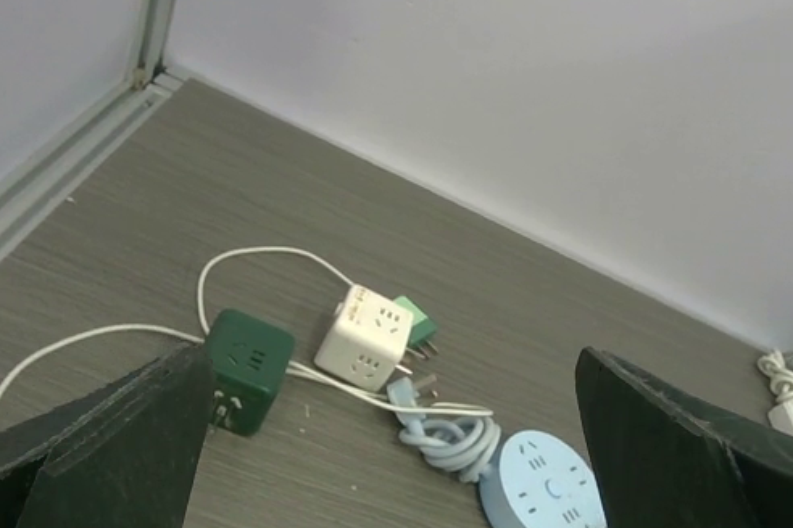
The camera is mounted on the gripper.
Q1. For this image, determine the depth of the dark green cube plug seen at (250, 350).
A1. roughly 415 mm

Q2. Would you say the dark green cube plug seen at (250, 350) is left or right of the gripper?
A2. left

